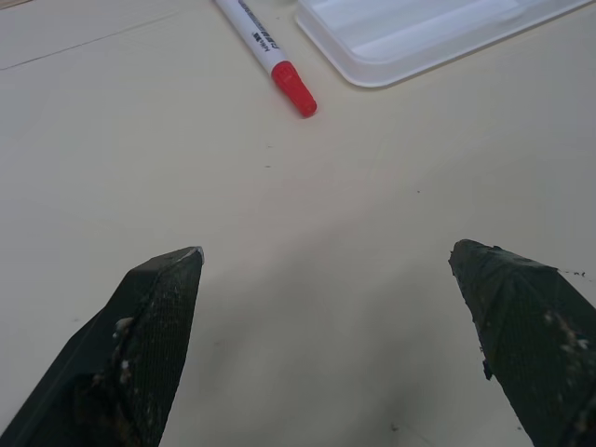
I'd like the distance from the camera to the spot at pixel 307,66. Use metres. approx. 0.218 m
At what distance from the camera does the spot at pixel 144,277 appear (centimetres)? approx. 7.5 cm
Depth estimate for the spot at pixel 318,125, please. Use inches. approx. 7.7 in
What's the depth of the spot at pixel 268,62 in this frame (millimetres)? approx. 207 mm
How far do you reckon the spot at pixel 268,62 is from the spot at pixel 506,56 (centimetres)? approx. 14.0 cm
